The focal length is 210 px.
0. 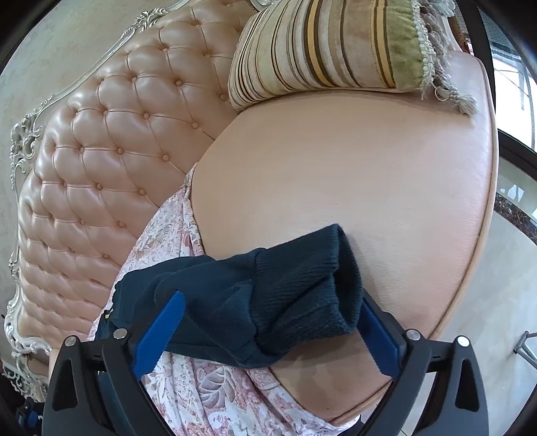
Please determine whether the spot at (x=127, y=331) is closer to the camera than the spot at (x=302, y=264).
yes
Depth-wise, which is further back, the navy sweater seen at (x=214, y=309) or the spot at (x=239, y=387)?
the spot at (x=239, y=387)
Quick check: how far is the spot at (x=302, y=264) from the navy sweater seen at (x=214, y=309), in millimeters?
55 millimeters
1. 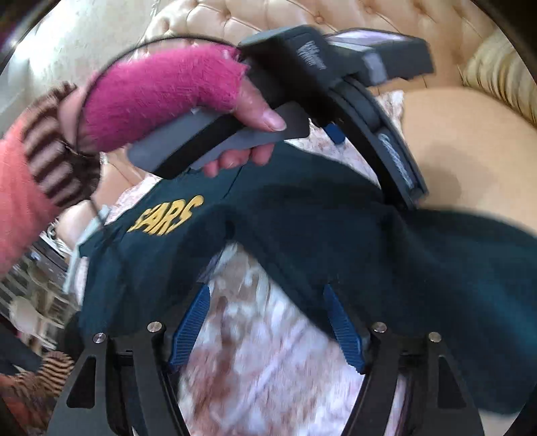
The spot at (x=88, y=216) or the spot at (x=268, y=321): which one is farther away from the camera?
the spot at (x=88, y=216)
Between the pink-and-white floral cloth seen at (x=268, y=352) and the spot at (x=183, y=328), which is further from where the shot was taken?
the pink-and-white floral cloth seen at (x=268, y=352)
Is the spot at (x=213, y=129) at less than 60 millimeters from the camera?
no
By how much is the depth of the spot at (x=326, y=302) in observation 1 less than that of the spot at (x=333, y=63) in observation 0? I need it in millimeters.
39 millimeters
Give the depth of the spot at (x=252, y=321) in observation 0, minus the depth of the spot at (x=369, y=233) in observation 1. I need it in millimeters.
-47 millimeters
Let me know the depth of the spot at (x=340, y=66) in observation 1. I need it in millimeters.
86 millimeters
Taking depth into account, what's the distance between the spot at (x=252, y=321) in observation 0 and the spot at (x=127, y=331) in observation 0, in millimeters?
61 millimeters
